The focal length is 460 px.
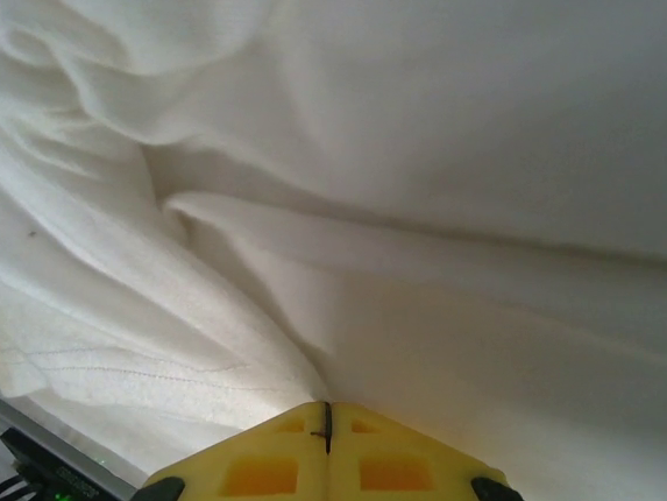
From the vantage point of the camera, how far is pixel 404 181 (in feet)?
0.254

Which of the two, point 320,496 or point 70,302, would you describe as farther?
point 70,302

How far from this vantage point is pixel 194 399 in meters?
0.127

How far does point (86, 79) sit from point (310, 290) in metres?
0.067

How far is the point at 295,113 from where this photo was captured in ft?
0.269

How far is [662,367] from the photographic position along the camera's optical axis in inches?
2.65

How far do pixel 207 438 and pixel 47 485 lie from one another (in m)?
0.276

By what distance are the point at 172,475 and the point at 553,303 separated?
0.062m

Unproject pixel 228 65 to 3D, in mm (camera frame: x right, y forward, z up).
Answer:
(-20, 85, 34)

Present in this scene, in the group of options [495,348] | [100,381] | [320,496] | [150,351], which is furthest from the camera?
[100,381]

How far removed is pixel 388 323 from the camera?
92 millimetres

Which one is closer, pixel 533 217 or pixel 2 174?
pixel 533 217

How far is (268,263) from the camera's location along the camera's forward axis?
0.328 feet

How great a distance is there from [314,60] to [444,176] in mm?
29

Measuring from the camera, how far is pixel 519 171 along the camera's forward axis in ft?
0.217

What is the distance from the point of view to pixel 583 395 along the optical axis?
76 millimetres

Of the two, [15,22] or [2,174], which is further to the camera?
[2,174]

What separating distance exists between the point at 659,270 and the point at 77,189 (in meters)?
0.122

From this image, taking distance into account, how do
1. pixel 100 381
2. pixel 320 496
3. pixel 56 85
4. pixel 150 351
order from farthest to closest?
pixel 100 381
pixel 150 351
pixel 56 85
pixel 320 496

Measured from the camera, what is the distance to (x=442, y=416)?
0.307ft

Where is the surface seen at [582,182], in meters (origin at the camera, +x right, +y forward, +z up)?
(0.034, 0.062, 0.009)

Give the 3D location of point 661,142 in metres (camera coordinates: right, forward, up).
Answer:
(0.040, 0.056, 0.013)

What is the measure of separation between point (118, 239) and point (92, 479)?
0.277 m
